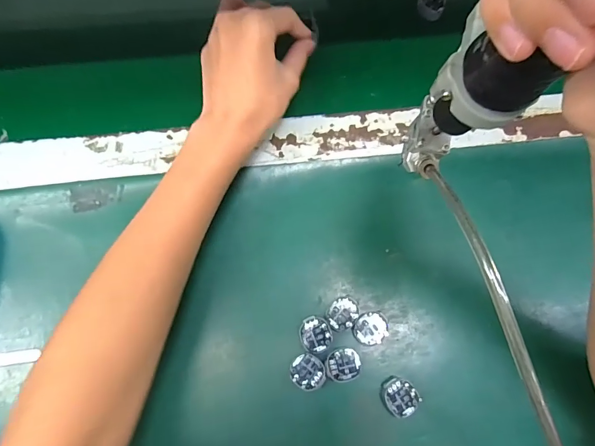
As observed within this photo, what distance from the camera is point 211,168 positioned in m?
0.29

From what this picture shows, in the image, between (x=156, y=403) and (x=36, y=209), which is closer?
(x=156, y=403)

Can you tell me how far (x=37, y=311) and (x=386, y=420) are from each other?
296 mm

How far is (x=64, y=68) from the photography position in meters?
0.47

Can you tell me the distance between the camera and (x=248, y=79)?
11.81 inches

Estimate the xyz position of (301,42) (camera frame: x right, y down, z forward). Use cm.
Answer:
(0.5, -16.8, 35.0)

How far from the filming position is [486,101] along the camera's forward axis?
14.9cm

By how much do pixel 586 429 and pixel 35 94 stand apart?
634 millimetres

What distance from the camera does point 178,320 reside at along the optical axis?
0.32 meters

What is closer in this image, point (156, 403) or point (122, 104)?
point (156, 403)

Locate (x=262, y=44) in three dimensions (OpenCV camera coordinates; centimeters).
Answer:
(-2.6, -14.0, 29.6)

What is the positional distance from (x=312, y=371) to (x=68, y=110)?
0.43m

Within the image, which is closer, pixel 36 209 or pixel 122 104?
pixel 36 209

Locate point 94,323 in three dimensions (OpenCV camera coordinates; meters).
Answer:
(-0.119, 0.060, 0.235)

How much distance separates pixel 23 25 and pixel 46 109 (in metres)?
0.92

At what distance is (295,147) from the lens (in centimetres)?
35.6

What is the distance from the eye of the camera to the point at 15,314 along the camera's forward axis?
0.33m

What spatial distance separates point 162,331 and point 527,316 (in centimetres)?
29.3

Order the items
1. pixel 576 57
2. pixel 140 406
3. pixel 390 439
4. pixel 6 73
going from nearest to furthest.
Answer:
pixel 576 57, pixel 140 406, pixel 390 439, pixel 6 73

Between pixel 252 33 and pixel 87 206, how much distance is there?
0.669ft

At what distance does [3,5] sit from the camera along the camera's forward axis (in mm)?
1070

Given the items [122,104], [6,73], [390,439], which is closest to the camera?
[390,439]

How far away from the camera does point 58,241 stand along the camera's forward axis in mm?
335
